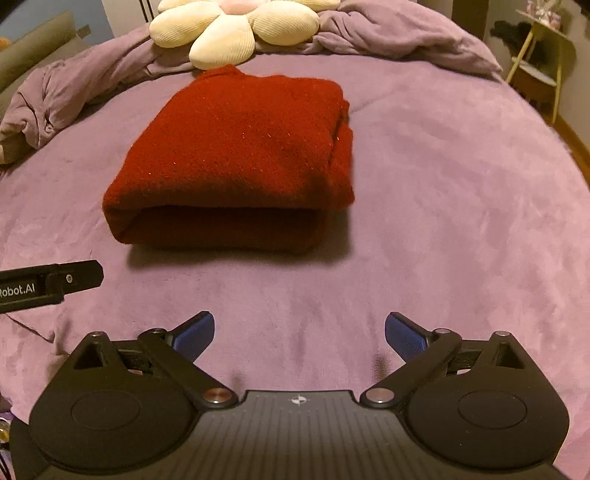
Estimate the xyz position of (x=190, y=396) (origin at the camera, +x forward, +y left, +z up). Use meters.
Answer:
(0.057, 0.026, -0.035)

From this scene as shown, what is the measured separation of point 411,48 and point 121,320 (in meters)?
0.669

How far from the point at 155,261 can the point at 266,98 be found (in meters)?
0.193

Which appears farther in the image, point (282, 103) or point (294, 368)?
point (282, 103)

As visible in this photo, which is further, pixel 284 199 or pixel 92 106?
pixel 92 106

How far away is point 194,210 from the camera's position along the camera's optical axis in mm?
216

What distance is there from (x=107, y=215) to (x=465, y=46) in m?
0.681

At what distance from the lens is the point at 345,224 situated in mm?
246

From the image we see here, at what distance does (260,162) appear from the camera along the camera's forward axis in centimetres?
18.7

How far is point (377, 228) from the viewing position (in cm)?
24.0

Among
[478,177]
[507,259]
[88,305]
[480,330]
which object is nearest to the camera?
[480,330]

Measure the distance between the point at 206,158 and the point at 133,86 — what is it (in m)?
0.723

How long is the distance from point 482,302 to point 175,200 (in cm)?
25.7

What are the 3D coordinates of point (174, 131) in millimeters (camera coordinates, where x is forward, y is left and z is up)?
(210, 109, 107)

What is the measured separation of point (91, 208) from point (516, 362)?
465 millimetres

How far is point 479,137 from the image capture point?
0.984 ft

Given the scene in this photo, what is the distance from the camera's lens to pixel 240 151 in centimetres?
19.1

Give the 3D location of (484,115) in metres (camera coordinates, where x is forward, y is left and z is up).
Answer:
(0.331, -0.302, 0.221)

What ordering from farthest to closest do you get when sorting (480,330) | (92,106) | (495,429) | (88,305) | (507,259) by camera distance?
(92,106) → (88,305) → (507,259) → (480,330) → (495,429)

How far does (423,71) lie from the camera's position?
416 mm

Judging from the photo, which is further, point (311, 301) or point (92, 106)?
point (92, 106)

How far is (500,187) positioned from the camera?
9.70 inches

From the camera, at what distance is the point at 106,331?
0.212 metres
